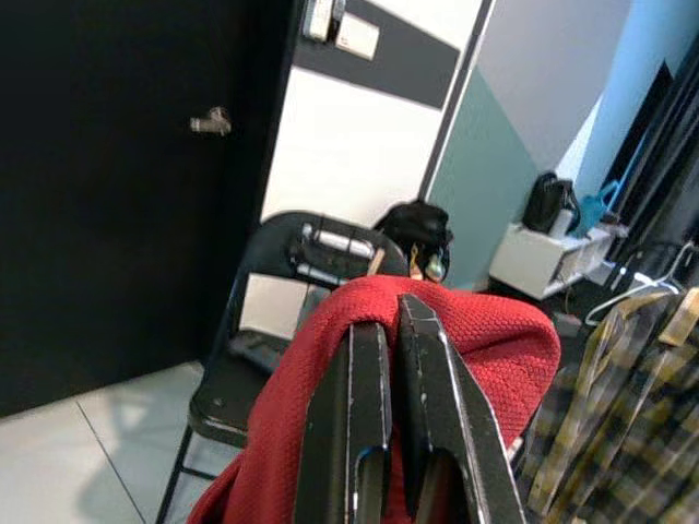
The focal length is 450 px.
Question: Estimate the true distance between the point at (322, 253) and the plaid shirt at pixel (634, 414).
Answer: About 822mm

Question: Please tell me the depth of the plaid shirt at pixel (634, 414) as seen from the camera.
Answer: About 1022mm

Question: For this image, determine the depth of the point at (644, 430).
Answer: About 1126mm

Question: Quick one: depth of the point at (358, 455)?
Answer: About 64mm

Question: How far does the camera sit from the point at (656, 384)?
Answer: About 1075mm

